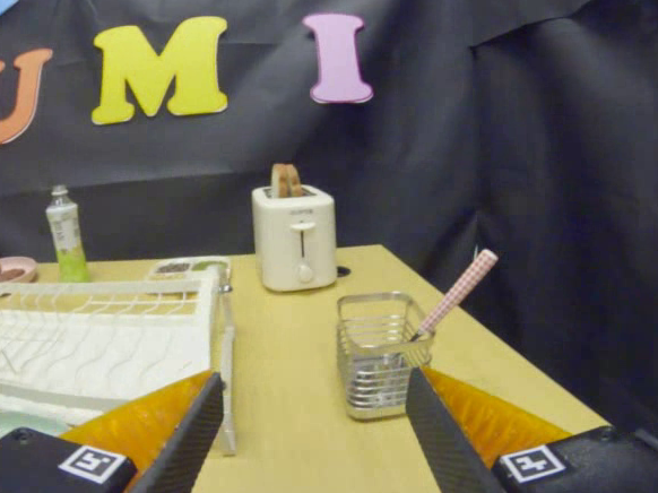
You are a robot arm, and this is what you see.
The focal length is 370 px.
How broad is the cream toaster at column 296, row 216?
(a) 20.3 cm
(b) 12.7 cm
(b) 12.7 cm

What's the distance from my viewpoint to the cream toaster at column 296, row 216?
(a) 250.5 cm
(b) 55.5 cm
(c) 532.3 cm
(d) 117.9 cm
(b) 55.5 cm

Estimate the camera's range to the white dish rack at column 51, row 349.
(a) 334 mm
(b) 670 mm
(a) 334 mm

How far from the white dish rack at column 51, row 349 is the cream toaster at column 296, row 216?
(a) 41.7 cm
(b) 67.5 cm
(a) 41.7 cm

